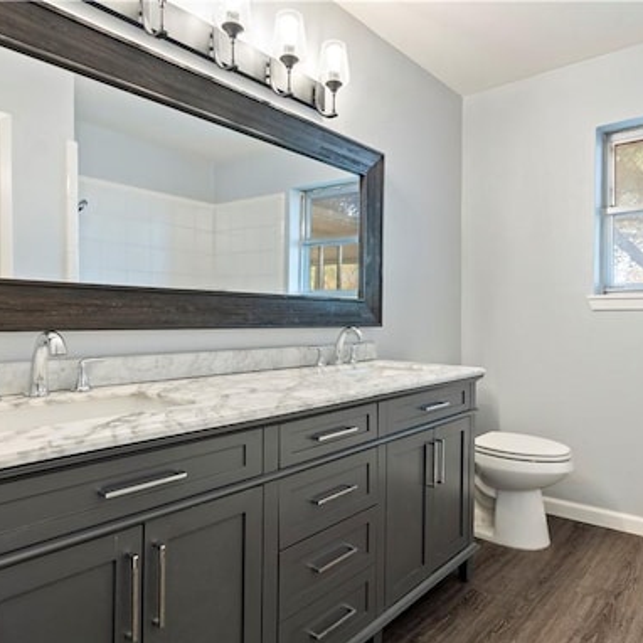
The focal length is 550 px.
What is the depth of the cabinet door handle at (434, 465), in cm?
196.5
